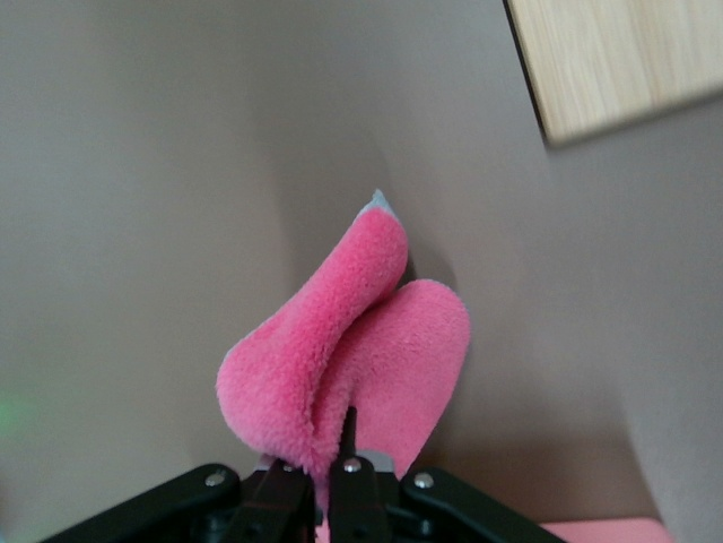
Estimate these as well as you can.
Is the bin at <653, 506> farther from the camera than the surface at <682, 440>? The camera can't see the bin from here.
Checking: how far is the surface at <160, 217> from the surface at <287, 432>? 28.7 cm.
